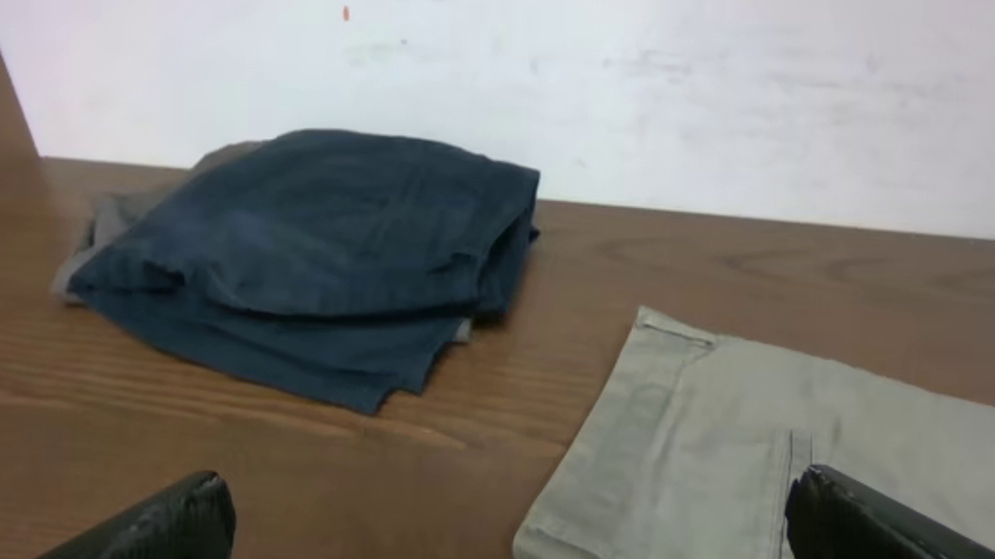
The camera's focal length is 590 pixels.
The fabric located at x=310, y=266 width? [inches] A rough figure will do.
Roughly 10 inches.
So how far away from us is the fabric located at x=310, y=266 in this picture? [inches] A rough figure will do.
Roughly 15 inches.
